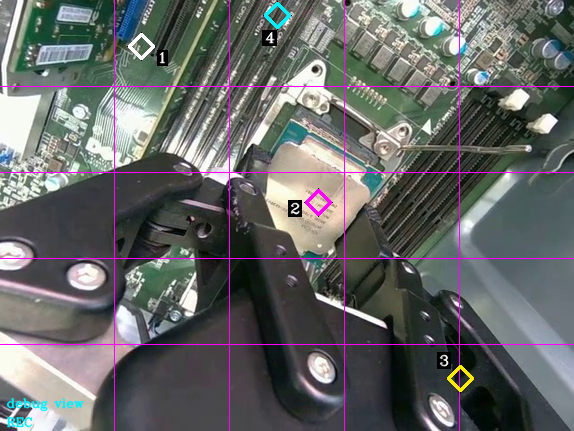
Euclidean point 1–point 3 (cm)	19
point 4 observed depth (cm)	17
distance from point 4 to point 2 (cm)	9
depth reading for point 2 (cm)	15
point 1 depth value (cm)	17
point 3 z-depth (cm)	10
